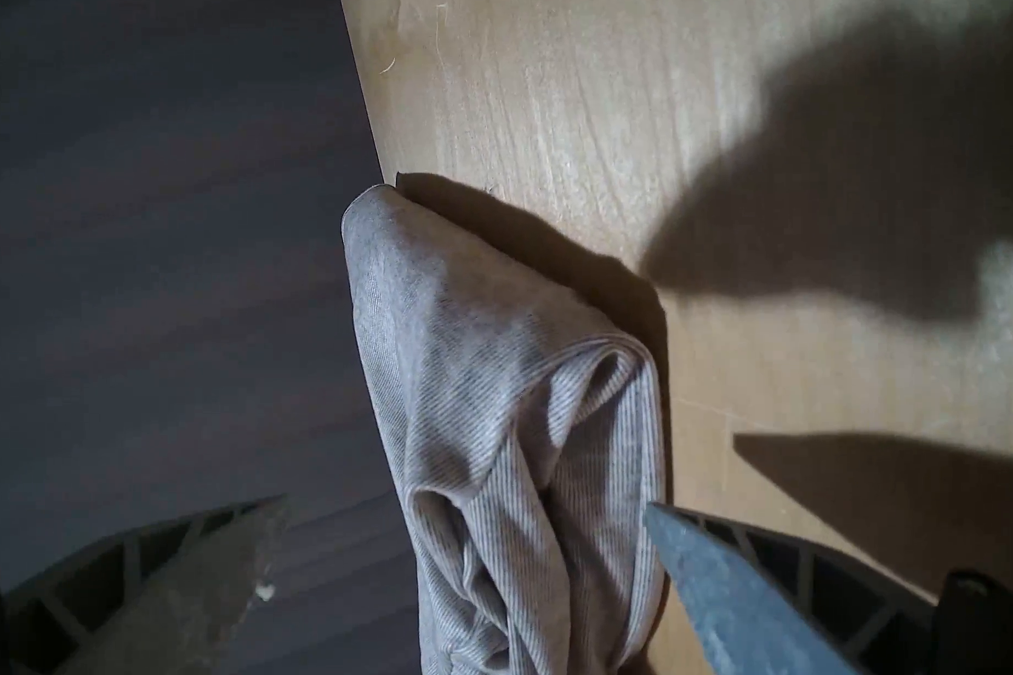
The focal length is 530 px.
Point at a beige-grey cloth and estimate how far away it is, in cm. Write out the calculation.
Location: (516, 407)
Endpoints: (397, 493), (661, 442)
Apparent size = √((661 - 397)² + (493 - 442)²) = 269 px
Actual size ≈ 7.6 cm
Depth = focal length · actual size / apparent size = 530 · 7.6 / 269 = 15.0 cm
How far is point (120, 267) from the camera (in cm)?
77.3
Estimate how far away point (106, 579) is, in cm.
7.0
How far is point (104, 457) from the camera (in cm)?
87.6
